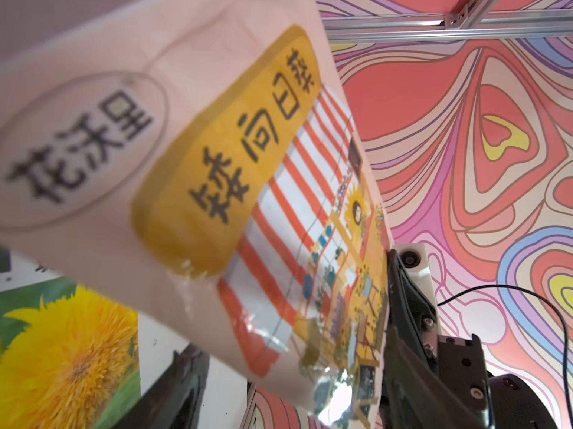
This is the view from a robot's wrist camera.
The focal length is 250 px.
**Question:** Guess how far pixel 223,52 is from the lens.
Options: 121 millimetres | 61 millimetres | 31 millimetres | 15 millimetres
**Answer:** 61 millimetres

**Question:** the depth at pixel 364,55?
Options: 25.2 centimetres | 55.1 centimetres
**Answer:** 55.1 centimetres

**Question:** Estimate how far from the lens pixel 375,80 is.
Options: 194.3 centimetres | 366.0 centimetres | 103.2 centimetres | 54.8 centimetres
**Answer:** 54.8 centimetres

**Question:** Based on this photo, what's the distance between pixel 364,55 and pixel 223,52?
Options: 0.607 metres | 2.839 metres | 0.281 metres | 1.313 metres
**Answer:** 0.607 metres

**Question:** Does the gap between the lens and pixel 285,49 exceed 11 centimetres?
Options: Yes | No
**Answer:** No

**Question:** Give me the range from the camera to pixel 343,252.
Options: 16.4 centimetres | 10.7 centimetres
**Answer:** 10.7 centimetres

